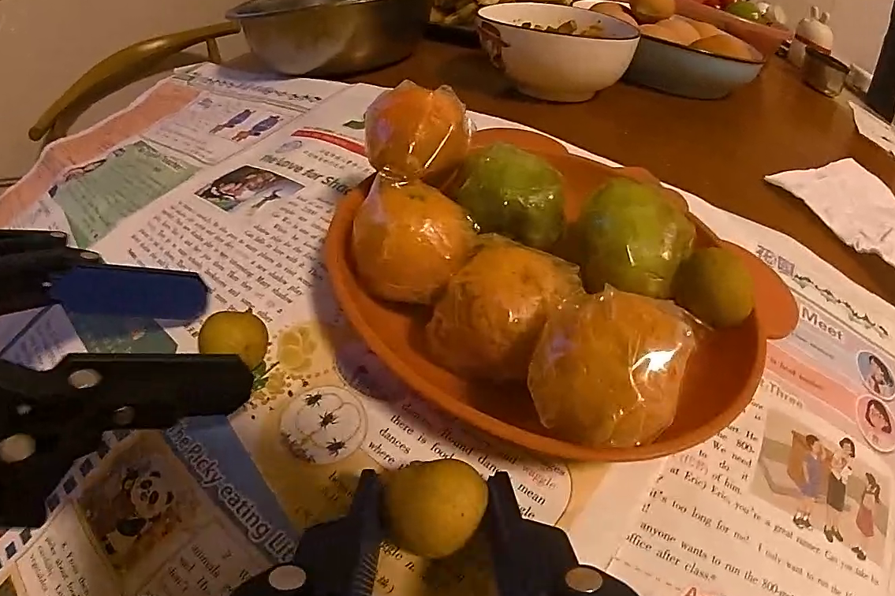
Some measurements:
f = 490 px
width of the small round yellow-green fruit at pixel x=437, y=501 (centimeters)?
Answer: Roughly 2.4 cm.
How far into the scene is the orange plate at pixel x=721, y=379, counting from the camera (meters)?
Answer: About 0.126 m from the camera.
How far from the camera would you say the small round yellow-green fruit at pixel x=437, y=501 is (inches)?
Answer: It's roughly 4.2 in from the lens.
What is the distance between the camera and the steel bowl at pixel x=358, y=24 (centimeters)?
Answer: I'd say 28.2 cm.
